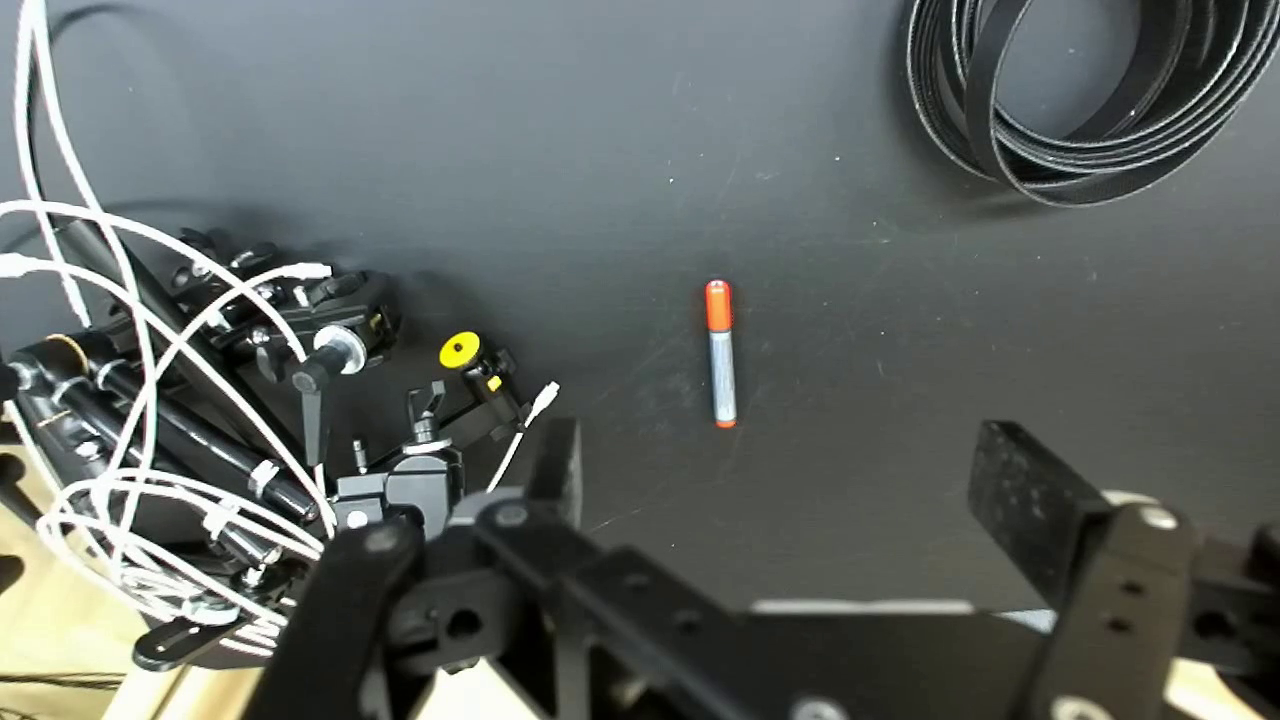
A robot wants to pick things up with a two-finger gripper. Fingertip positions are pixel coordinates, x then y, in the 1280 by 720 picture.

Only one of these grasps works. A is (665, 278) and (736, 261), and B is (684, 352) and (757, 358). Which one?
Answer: B

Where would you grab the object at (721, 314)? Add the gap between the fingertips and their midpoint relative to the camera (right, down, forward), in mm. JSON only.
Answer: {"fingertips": [[697, 354], [742, 350]], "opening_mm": 37, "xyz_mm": [63, -10, 606]}

